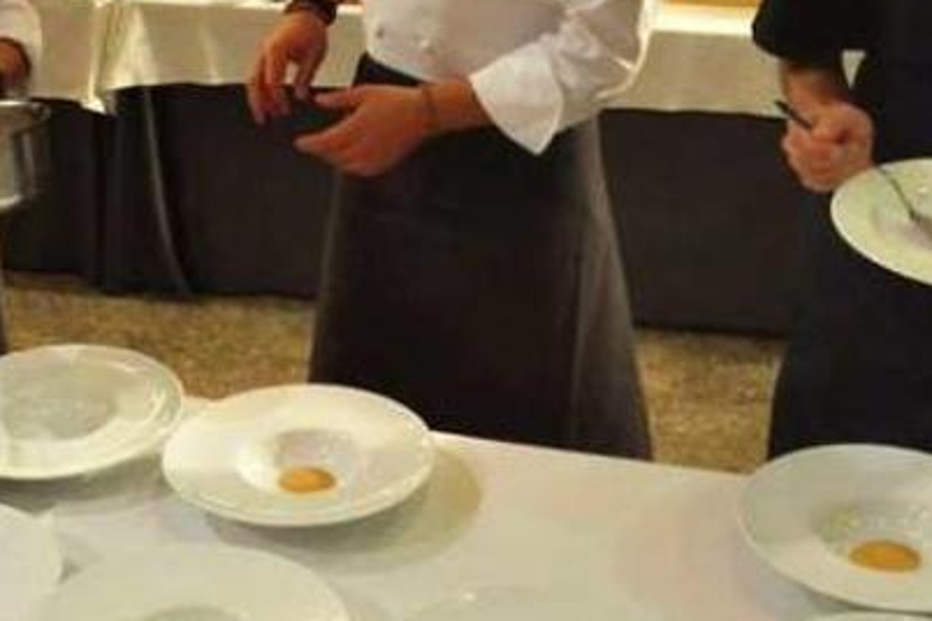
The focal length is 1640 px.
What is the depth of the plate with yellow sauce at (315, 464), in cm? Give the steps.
Endpoints: (159, 455), (437, 455)
Real size ≈ 24.3 cm
Size in the image = 437 − 159 = 278 px
Depth = focal length × real size / size in the image = 1640 × 24.3 / 278 = 143.4 cm
